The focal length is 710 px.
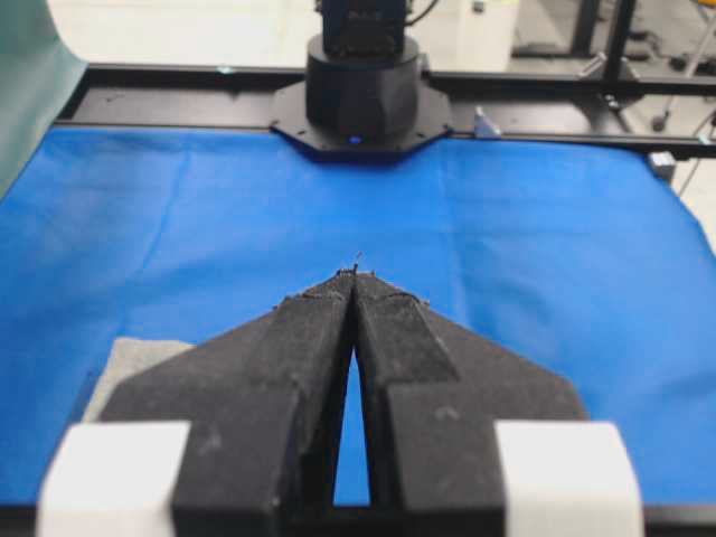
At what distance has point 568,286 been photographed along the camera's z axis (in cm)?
58.2

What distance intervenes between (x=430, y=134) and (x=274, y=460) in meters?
0.715

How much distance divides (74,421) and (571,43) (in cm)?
308.4

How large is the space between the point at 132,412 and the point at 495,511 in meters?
0.042

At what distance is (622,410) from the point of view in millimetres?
474

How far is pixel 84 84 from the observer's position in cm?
91.2

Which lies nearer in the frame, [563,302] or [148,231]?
[563,302]

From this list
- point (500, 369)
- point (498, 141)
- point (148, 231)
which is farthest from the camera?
point (498, 141)

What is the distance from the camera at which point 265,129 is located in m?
0.809

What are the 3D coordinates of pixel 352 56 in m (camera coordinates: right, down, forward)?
(0.007, -0.216, 0.741)

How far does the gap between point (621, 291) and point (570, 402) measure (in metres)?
0.529

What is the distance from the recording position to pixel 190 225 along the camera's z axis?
2.131 ft

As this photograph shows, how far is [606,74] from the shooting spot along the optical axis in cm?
90.1

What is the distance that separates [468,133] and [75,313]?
0.471m

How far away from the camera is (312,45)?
767 millimetres

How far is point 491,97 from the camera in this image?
0.894m

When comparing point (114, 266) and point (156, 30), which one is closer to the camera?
point (114, 266)

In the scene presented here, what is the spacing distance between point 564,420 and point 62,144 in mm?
785

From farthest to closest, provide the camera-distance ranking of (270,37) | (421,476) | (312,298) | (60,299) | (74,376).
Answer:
(270,37)
(60,299)
(74,376)
(312,298)
(421,476)

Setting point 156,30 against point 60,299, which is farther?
point 156,30

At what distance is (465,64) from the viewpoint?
8.117ft

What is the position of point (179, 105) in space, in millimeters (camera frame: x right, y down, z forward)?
(-201, -191, 861)

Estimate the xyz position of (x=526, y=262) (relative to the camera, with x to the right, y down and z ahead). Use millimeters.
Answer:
(154, -1, 609)
